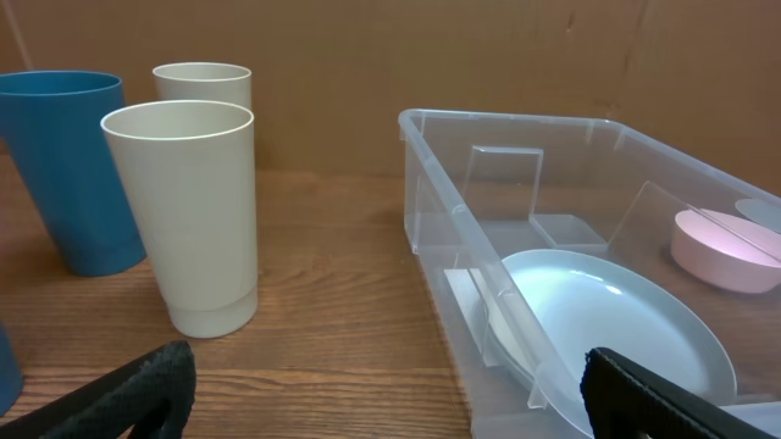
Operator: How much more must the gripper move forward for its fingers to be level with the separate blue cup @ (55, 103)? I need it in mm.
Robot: 215 millimetres.
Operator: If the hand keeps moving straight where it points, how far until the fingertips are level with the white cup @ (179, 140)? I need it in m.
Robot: 0.149 metres.
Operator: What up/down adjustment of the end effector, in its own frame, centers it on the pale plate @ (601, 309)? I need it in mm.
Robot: Down: 151 millimetres.
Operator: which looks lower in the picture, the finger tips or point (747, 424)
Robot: Point (747, 424).
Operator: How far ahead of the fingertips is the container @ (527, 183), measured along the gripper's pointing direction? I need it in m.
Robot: 0.395 metres.
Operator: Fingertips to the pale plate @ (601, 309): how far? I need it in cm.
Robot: 31.7 centimetres.
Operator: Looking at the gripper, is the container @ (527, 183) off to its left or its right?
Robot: Right.
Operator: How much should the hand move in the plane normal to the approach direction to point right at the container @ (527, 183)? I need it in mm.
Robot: Right: 169 millimetres, then down: 104 millimetres.
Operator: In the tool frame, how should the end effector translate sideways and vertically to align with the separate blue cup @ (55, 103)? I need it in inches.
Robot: Left: 9.4 inches, then up: 1.0 inches.
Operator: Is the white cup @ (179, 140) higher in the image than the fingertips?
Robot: Yes.
